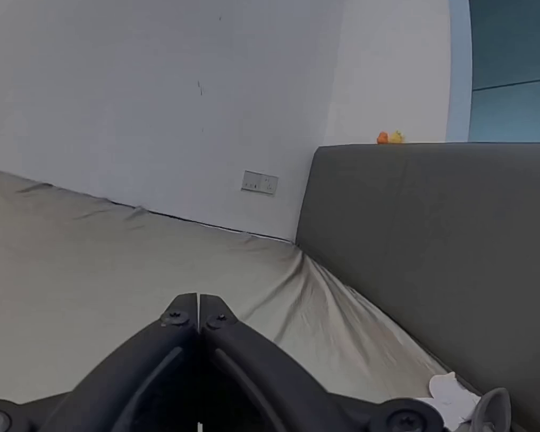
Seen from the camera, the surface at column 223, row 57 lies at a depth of 132.2 cm.
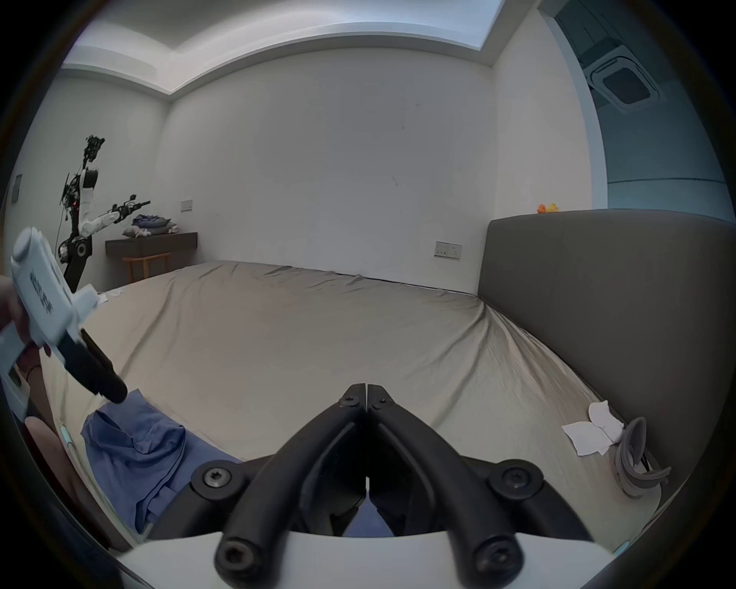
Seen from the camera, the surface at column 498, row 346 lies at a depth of 61.5 cm.
